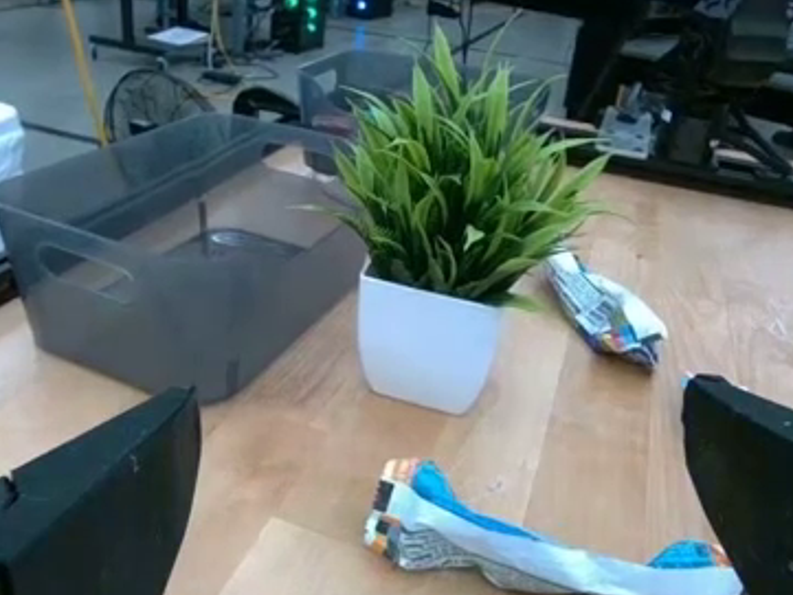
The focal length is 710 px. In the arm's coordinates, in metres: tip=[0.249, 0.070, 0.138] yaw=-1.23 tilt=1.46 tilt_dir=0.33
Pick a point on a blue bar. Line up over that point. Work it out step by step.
Blue bar: at (554, 558)
Spot straight below the gripper: below the image
Gap right in the image ≈ 0.062 m
Gap up in the image ≈ 0.081 m
Image right, in the arm's axes = (cos(yaw), sin(yaw)) = (cos(-1.23), sin(-1.23)) = (0.334, -0.942)
Image up, in the arm's axes = (-sin(yaw), cos(yaw)) = (0.942, 0.334)
Move = gap right × image right + gap up × image up = 0.062 × (0.334, -0.942) + 0.081 × (0.942, 0.334) = (0.097, -0.031) m
Goal = tip + move = (0.249, 0.070) + (0.097, -0.031) = (0.346, 0.039) m
Distance to move = √(0.097² + (-0.031)²) = 0.102 m
Already lined up (within 0.02 m)? 0.102 ≥ 0.02, so no
